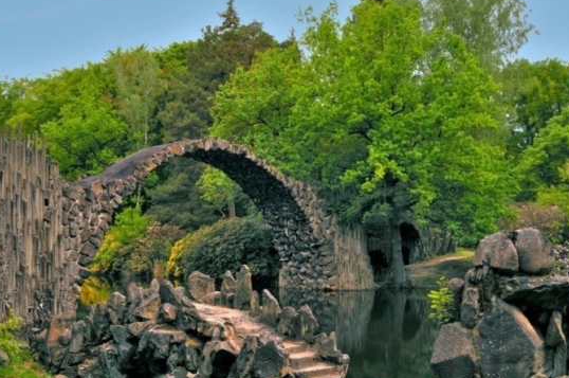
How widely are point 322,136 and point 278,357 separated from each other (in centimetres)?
1648

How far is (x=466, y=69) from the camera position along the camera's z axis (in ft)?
82.6

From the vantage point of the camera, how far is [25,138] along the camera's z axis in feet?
53.2

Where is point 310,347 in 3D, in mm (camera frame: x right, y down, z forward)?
(405, 2479, 11805)

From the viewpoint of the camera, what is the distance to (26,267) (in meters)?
15.8

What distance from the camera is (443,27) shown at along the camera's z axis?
27.3 metres

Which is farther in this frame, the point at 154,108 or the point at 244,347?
the point at 154,108

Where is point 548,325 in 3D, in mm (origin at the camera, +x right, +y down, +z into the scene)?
(3105, 1608, 9002)

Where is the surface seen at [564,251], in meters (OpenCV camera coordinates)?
(7.21, 1.62, 19.81)

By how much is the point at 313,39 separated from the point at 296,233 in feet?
22.9

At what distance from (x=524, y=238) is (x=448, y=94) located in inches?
633

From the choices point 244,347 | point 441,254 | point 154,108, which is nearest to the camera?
point 244,347

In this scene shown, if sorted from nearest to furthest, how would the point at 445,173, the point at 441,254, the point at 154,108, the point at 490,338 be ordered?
1. the point at 490,338
2. the point at 445,173
3. the point at 441,254
4. the point at 154,108

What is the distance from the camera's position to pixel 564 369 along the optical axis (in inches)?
350

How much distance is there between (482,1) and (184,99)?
561 inches

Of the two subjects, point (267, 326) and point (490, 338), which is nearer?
point (490, 338)

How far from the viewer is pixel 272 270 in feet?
98.7

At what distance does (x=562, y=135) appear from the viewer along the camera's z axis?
31438mm

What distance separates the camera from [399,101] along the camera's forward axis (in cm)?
2473

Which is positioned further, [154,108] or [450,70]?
[154,108]

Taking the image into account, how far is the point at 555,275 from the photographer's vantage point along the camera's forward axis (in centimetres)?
880

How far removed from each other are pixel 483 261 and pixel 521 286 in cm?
55

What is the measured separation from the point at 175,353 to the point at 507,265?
569 cm
